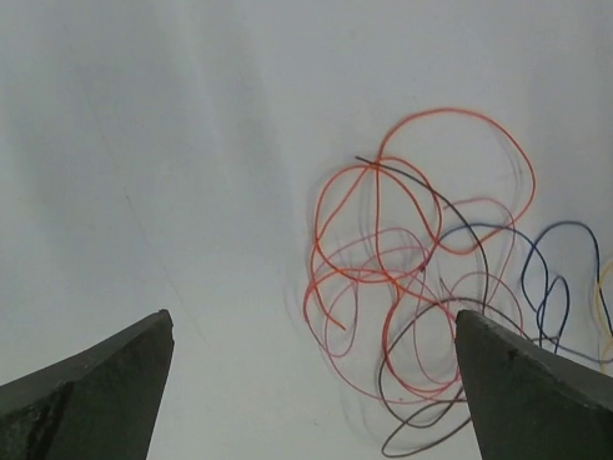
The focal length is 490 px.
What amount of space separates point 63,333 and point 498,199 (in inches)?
12.92

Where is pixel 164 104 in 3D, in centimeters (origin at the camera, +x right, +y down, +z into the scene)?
(-9.0, -7.9, 31.7)

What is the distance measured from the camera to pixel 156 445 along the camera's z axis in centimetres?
32.3

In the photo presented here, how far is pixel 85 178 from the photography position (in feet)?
1.005

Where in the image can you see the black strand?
(421,423)

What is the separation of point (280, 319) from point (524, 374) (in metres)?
0.256

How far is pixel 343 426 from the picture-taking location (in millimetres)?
358

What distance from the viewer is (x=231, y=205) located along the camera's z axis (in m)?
0.330

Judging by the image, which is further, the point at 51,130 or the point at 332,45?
the point at 332,45

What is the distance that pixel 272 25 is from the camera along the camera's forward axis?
0.333 m

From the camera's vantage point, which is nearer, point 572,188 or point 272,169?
point 272,169

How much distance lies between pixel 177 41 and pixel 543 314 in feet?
1.147

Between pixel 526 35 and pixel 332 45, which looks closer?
pixel 332 45

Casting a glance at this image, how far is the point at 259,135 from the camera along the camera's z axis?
33.3cm

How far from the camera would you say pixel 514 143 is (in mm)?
382

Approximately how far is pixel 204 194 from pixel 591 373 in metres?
0.270

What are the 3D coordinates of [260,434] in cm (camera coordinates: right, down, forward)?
(-3.3, 14.6, 34.1)

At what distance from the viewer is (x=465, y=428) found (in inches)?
15.20
